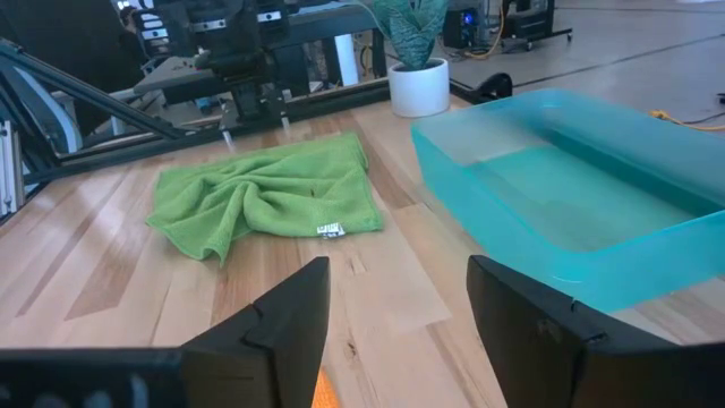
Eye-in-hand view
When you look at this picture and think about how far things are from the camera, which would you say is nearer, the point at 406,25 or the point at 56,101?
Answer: point at 406,25
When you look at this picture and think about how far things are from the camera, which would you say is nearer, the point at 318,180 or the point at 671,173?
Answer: point at 671,173
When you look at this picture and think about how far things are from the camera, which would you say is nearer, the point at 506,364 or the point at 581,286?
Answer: point at 506,364
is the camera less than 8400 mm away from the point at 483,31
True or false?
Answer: true
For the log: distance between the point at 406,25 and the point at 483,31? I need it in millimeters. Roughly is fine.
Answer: 4863
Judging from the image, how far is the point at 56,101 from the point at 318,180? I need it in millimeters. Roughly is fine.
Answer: 569
